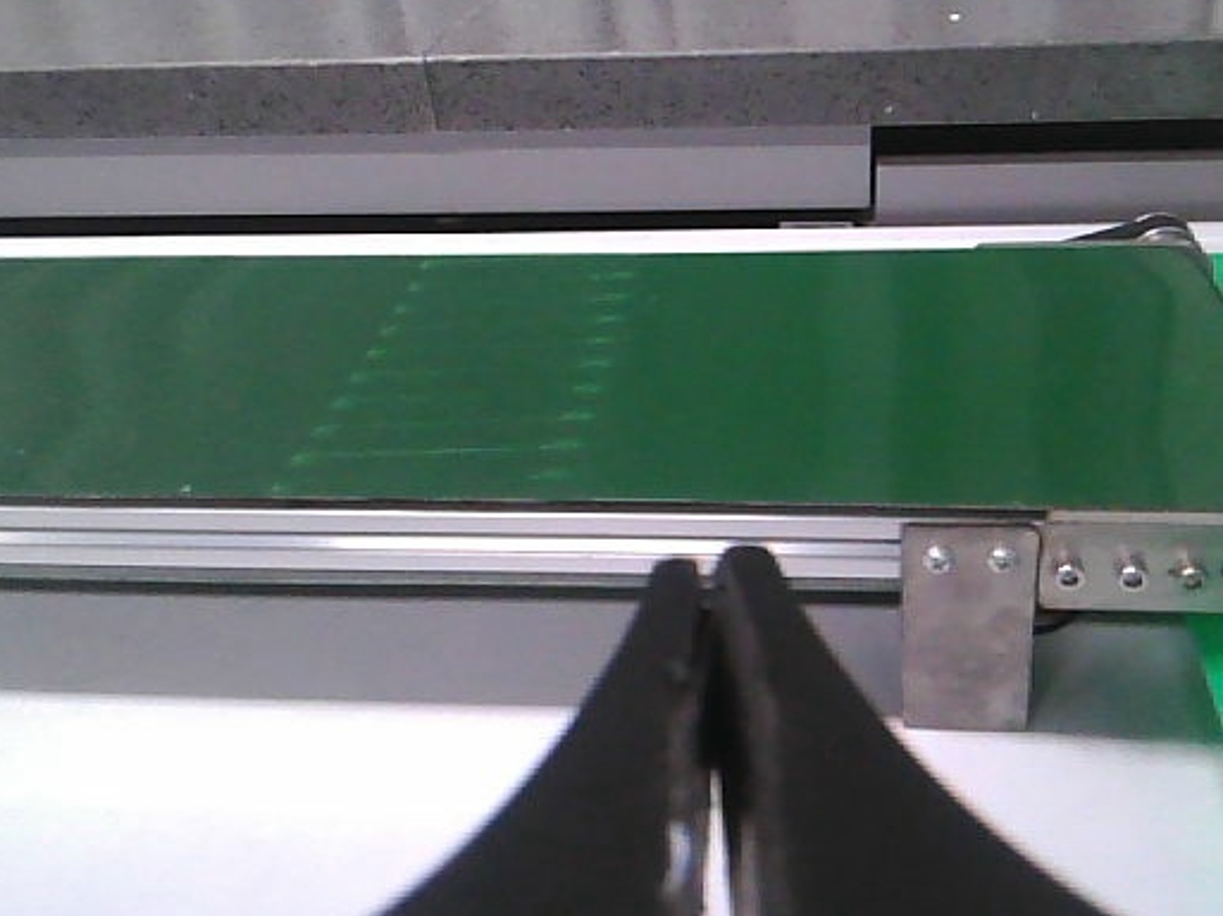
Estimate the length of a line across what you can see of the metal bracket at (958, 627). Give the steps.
Physical size ≈ 3.3 cm
Edge pixels: (904, 627), (1033, 627)
Apparent size = 1033 − 904 = 129 px
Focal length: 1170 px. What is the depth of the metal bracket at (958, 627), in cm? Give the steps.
Distance from the camera = focal length × physical size / apparent size = 1170 × 3.3 / 129 = 29.9 cm
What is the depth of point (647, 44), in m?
0.596
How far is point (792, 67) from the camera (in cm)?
57.2
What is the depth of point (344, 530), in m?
0.315
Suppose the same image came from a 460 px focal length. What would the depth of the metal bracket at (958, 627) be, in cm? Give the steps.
Distance from the camera = focal length × physical size / apparent size = 460 × 3.3 / 129 = 11.8 cm
